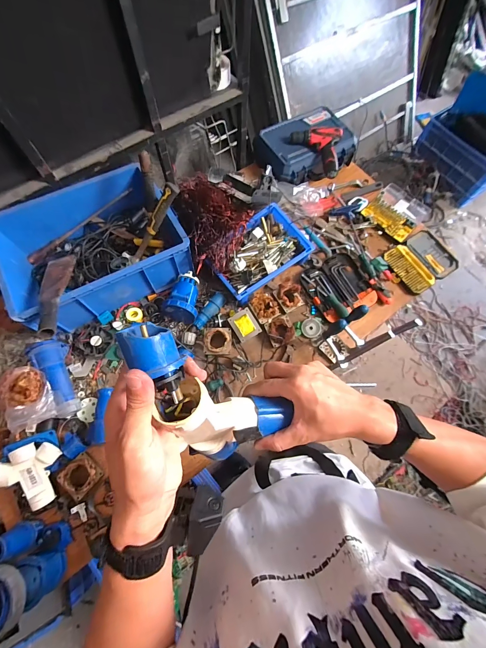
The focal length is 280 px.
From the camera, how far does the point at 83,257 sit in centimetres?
86.1

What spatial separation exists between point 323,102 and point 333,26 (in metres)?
0.36

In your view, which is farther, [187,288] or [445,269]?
[445,269]

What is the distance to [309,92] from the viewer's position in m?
1.75

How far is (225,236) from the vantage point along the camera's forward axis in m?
0.88

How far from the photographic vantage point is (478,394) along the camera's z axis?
165.4cm

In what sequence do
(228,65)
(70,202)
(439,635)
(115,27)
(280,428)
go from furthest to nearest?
(228,65) → (70,202) → (115,27) → (280,428) → (439,635)

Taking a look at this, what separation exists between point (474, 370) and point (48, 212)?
7.505 feet

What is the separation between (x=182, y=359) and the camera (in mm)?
233

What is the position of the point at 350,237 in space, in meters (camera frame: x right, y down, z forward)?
(0.399, -0.320, 1.035)

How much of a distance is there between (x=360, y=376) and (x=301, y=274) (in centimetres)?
93.5

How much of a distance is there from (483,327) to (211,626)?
7.566 feet

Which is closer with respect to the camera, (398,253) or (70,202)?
(70,202)

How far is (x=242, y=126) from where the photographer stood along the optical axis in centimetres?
115.1

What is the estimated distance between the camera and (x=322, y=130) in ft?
3.36

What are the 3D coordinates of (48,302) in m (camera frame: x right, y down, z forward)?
(-0.464, -0.050, 0.674)

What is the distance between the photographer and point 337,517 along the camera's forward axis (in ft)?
1.08

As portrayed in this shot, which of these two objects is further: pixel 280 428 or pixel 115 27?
pixel 115 27

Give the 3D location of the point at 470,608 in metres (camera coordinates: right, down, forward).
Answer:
(0.161, 0.201, 0.196)

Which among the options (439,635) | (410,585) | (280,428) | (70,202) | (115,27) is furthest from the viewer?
(70,202)

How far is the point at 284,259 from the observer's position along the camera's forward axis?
913 mm

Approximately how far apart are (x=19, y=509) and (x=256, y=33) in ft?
7.27

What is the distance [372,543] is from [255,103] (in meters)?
2.12
